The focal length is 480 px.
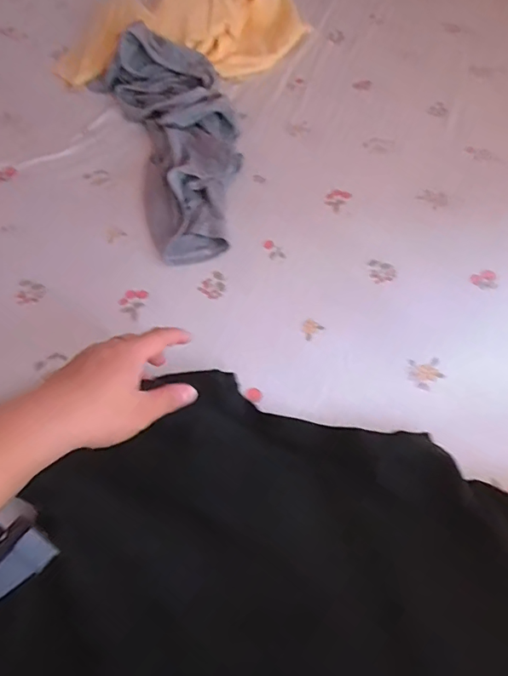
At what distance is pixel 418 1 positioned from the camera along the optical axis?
81.2 centimetres

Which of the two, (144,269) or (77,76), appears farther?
(77,76)

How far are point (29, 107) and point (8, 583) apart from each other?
672mm

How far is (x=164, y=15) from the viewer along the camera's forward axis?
69.2cm

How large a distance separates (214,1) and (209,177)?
0.299m

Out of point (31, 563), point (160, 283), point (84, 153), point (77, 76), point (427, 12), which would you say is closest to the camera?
point (31, 563)

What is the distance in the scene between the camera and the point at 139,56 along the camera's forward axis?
2.182ft

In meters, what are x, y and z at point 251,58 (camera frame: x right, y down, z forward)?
(-0.003, -0.429, 0.742)

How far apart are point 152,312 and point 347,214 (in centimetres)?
26.1

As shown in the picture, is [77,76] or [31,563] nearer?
[31,563]

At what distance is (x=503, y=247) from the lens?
533mm

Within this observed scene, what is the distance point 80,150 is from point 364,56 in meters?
0.446

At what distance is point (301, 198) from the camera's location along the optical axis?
0.594m

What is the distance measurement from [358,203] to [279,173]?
0.110 metres

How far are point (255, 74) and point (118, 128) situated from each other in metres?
0.225

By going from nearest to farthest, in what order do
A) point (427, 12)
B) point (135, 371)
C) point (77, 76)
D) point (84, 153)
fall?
point (135, 371)
point (84, 153)
point (77, 76)
point (427, 12)

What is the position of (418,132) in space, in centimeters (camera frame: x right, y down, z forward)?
(22.0, -27.7, 65.0)

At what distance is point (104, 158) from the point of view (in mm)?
636

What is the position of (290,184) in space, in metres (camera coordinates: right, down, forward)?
(0.046, -0.194, 0.609)

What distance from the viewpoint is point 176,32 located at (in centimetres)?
69.6

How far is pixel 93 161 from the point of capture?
0.633 metres

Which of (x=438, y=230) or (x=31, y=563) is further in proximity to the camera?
(x=438, y=230)

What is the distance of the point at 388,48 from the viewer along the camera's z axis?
73.7 cm
